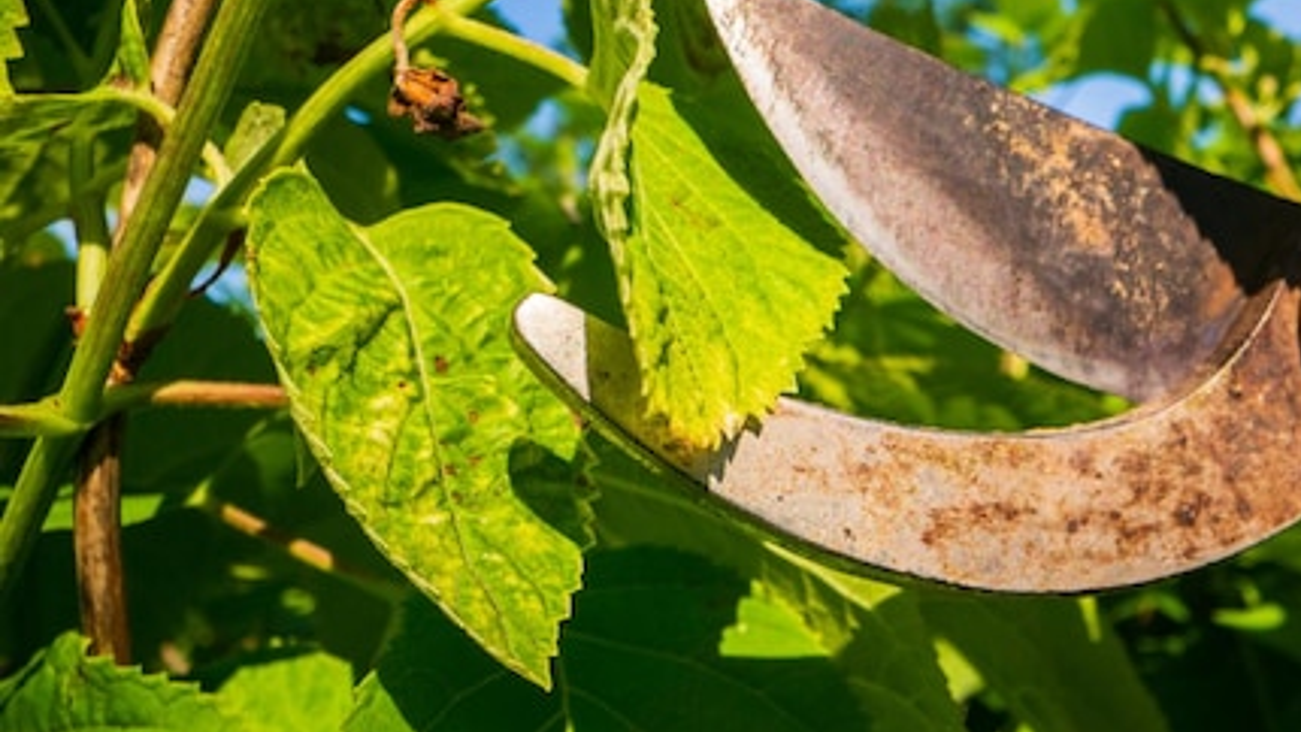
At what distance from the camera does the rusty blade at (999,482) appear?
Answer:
~22.8 cm.
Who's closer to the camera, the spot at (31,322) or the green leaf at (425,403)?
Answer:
The green leaf at (425,403).
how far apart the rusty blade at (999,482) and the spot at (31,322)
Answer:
~11.3 cm.
